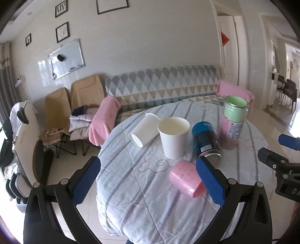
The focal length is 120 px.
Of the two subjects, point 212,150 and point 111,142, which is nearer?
point 212,150

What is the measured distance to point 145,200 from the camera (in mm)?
193

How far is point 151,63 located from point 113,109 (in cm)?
79.2

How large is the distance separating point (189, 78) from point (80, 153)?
178.2 cm

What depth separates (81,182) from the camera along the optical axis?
6.6 centimetres

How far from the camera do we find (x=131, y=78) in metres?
1.313

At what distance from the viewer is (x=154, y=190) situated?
0.687 feet

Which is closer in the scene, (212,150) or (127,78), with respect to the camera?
(212,150)

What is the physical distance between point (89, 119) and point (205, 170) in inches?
50.88

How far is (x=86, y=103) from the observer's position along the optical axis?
1.397 metres

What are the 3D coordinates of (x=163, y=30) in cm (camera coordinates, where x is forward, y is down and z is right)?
(114.3, -122.7, 22.1)

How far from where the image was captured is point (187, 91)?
4.551 ft

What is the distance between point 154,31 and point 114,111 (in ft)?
3.755

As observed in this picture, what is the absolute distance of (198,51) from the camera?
4.395ft

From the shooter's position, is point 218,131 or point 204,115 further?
point 204,115

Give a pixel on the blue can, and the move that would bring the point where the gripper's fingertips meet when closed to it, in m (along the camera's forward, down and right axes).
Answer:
(206, 139), offset (0.099, 0.001, 0.131)

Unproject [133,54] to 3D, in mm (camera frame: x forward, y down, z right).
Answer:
(1281, -881, -178)

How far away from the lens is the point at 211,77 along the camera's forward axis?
1351mm
